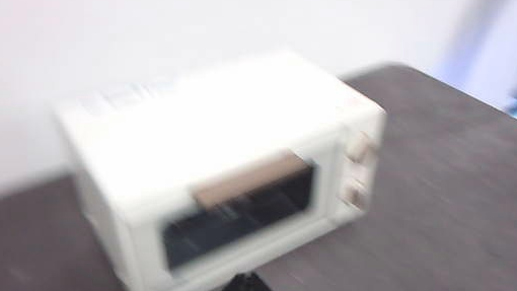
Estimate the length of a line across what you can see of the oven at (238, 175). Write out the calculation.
True span: about 28.6 cm
Endpoints: (205, 68), (266, 262)
Span in pixels = sqrt((266 - 205)^2 + (262 - 68)^2) = 203 px
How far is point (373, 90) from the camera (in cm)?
104.3
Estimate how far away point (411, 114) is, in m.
0.965
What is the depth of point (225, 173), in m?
0.496
